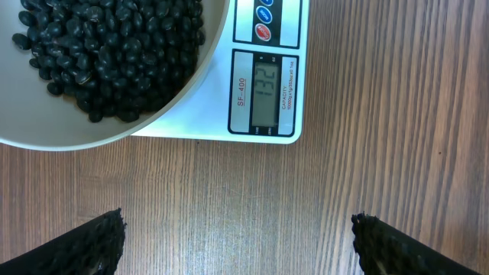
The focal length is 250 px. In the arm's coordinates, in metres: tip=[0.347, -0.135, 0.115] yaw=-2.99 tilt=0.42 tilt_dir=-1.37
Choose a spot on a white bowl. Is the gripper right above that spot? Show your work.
White bowl: at (44, 124)
Spot straight below the gripper: (247, 171)
Gap right in the picture ~ -0.119 m
Gap up in the picture ~ 0.038 m
Picture right, in the arm's axes = (cos(yaw), sin(yaw)) = (cos(-2.99), sin(-2.99)) = (-0.989, -0.151)
Picture up, in the arm's axes = (-sin(yaw), cos(yaw)) = (0.151, -0.989)
Move = gap right * picture right + gap up * picture up = -0.119 * (-0.989, -0.151) + 0.038 * (0.151, -0.989) = (0.123, -0.020) m
Goal = tip + move = (0.347, -0.135) + (0.123, -0.020) = (0.470, -0.155) m
Distance to move = sqrt(0.123**2 + (-0.020)**2) = 0.125 m
Lined up (within 0.02 m)? 0.125 >= 0.02, so no
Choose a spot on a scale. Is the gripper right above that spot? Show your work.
Scale: at (243, 108)
Spot straight below the gripper: (247, 171)
Gap right in the picture ~ -0.004 m
Gap up in the picture ~ 0.054 m
Picture right, in the arm's axes = (cos(yaw), sin(yaw)) = (cos(-2.99), sin(-2.99)) = (-0.989, -0.151)
Picture up, in the arm's axes = (-sin(yaw), cos(yaw)) = (0.151, -0.989)
Move = gap right * picture right + gap up * picture up = -0.004 * (-0.989, -0.151) + 0.054 * (0.151, -0.989) = (0.012, -0.053) m
Goal = tip + move = (0.347, -0.135) + (0.012, -0.053) = (0.359, -0.188) m
Distance to move = sqrt(0.012**2 + (-0.053)**2) = 0.054 m
Lined up (within 0.02 m)? 0.054 >= 0.02, so no
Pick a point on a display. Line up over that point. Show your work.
Display: at (263, 119)
Spot straight below the gripper: (247, 171)
Gap right in the picture ~ 0.013 m
Gap up in the picture ~ 0.046 m
Picture right, in the arm's axes = (cos(yaw), sin(yaw)) = (cos(-2.99), sin(-2.99)) = (-0.989, -0.151)
Picture up, in the arm's axes = (-sin(yaw), cos(yaw)) = (0.151, -0.989)
Move = gap right * picture right + gap up * picture up = 0.013 * (-0.989, -0.151) + 0.046 * (0.151, -0.989) = (-0.006, -0.047) m
Goal = tip + move = (0.347, -0.135) + (-0.006, -0.047) = (0.341, -0.182) m
Distance to move = sqrt((-0.006)**2 + (-0.047)**2) = 0.047 m
Already lined up (within 0.02 m)? 0.047 >= 0.02, so no
